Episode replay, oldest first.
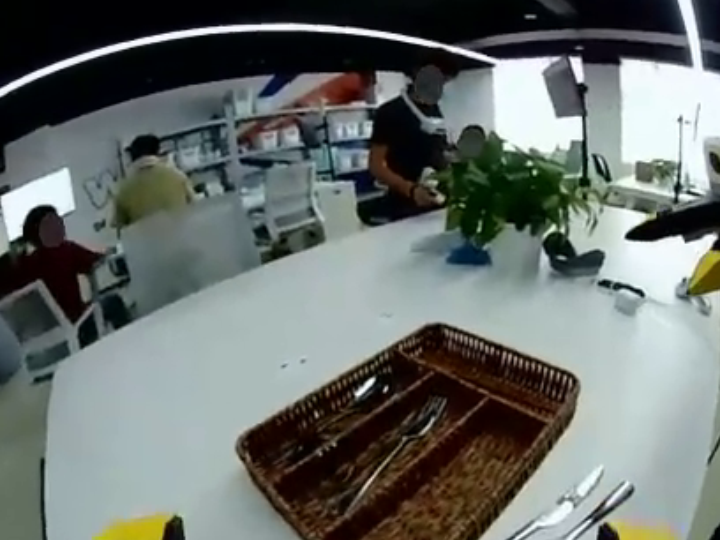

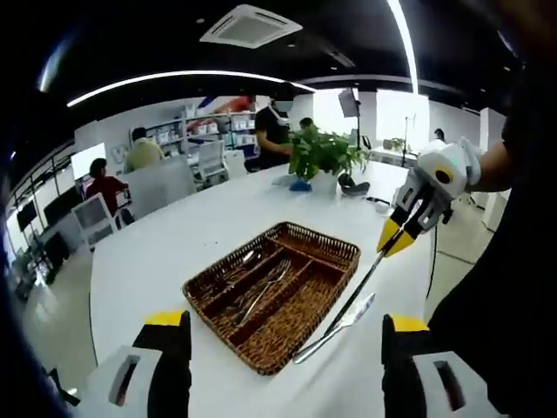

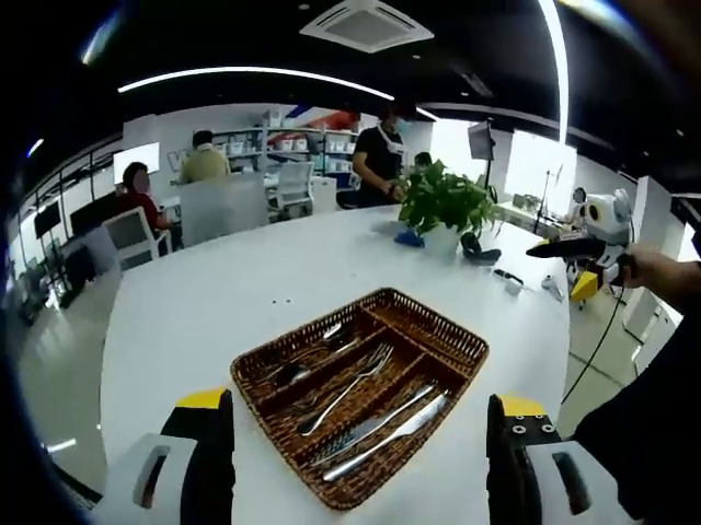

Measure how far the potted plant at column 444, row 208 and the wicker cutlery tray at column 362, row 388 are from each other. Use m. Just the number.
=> 0.576
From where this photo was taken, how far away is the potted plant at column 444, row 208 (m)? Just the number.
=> 0.662
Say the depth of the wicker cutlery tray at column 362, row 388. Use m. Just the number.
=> 0.325
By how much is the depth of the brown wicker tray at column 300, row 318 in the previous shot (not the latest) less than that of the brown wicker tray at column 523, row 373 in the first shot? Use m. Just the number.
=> 0.133
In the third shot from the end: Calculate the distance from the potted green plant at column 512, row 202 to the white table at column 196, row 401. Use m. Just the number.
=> 0.719
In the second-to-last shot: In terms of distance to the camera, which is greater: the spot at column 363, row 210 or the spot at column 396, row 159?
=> spot at column 396, row 159
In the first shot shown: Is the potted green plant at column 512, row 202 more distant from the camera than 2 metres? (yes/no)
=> no
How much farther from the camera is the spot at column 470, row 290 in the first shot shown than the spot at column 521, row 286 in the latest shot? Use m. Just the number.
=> 0.193
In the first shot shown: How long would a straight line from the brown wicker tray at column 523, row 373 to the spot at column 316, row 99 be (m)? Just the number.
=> 5.442
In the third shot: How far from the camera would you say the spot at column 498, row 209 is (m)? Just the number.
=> 2.661
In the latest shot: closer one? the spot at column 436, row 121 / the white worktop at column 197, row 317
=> white worktop at column 197, row 317
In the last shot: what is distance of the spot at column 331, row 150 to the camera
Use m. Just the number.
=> 4.571
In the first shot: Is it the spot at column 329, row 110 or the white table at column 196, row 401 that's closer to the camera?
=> white table at column 196, row 401
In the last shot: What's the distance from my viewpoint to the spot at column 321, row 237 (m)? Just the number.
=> 0.862
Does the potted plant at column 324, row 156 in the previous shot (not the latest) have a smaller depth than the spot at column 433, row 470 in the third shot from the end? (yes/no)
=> no
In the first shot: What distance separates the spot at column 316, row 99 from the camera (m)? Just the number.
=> 5.104
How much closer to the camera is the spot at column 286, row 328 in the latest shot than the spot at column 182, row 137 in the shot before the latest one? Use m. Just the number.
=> 3.267
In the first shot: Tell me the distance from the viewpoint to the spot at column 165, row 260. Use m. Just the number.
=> 1.098
